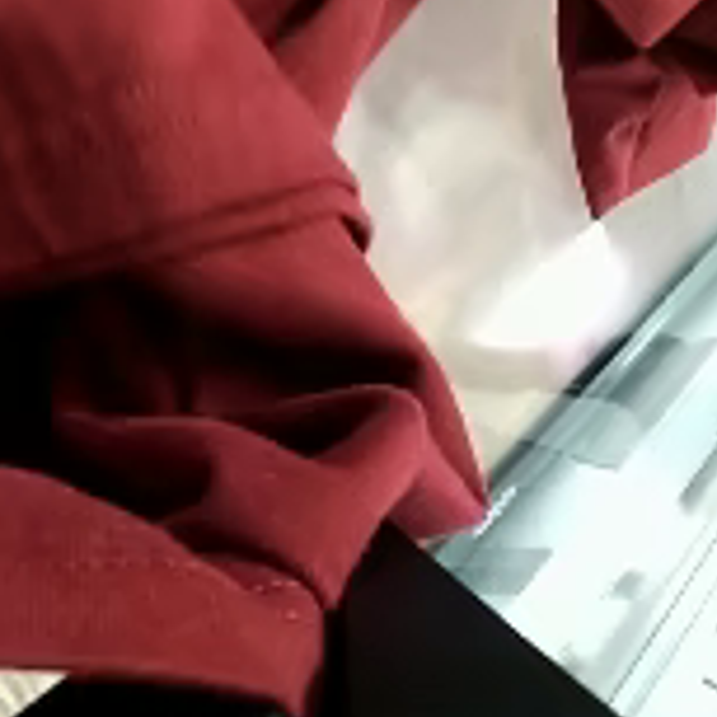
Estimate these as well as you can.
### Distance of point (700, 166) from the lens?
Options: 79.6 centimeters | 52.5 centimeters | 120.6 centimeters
52.5 centimeters

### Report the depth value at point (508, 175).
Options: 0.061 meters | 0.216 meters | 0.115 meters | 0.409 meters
0.409 meters

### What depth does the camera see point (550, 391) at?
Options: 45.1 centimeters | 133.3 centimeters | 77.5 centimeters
45.1 centimeters

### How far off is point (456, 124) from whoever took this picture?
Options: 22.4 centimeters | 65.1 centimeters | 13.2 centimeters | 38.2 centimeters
38.2 centimeters

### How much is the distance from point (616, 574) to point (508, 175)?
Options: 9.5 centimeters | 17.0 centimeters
17.0 centimeters

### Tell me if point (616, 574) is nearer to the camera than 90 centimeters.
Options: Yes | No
Yes

